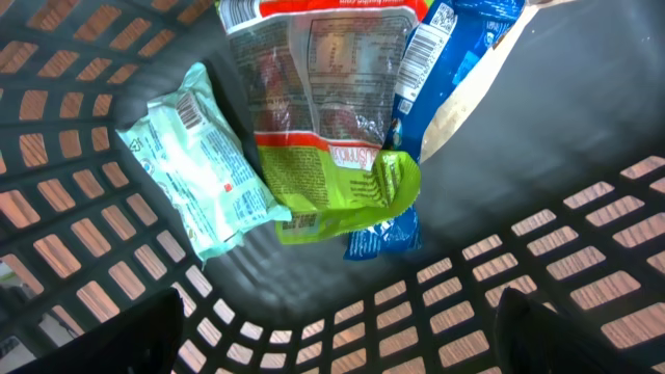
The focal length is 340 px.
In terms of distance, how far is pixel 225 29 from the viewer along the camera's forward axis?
0.696 feet

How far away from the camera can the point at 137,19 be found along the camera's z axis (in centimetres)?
18.9

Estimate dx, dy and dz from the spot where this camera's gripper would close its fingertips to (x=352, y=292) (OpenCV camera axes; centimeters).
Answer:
(1.7, 5.1, 18.0)

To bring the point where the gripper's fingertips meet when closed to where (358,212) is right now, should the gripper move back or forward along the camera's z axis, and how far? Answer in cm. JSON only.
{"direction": "forward", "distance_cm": 11.3}

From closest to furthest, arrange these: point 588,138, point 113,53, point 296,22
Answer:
point 296,22 < point 113,53 < point 588,138

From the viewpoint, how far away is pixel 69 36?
0.172 meters

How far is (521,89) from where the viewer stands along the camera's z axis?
0.222 m

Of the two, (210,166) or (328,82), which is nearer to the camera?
(328,82)

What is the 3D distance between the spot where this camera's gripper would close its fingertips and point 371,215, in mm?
109

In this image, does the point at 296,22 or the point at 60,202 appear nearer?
the point at 296,22

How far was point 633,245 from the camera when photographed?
0.168 meters

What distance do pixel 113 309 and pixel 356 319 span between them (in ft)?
0.525

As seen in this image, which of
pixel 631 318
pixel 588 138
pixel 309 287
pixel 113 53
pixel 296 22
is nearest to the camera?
pixel 631 318

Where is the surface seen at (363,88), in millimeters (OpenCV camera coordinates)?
(15, -50, 170)

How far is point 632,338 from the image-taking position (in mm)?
137

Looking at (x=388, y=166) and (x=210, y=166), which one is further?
(x=210, y=166)

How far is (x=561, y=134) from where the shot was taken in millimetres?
226

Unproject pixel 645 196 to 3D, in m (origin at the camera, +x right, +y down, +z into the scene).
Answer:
(0.175, 0.005, 0.187)

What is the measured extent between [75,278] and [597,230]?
0.990 ft

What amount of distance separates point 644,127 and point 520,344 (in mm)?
225

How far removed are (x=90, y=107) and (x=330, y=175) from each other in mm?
172

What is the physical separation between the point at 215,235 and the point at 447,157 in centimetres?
17.4

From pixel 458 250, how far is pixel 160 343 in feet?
0.684

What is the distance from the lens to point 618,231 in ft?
0.589

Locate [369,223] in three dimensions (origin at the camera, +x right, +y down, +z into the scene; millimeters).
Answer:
(21, 21, 201)

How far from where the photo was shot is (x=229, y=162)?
234mm

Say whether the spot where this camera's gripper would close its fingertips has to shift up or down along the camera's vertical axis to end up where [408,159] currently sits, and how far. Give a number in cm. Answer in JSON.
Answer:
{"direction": "up", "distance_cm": 4.9}
